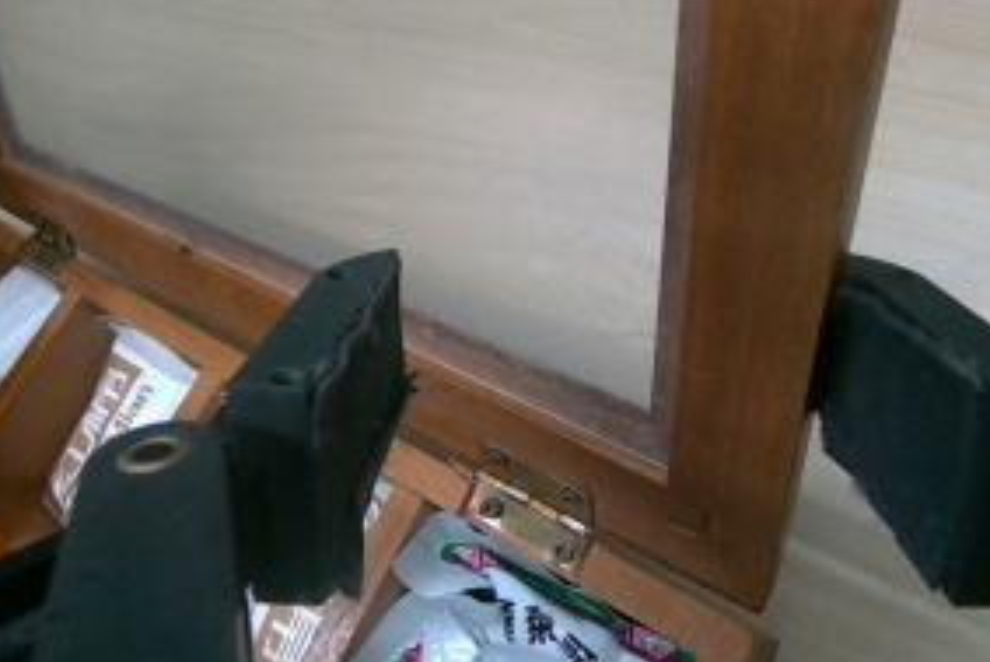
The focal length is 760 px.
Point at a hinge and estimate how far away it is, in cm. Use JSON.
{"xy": [529, 506], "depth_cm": 13.8}
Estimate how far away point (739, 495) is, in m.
0.097
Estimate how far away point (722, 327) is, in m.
0.088
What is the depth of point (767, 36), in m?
0.072
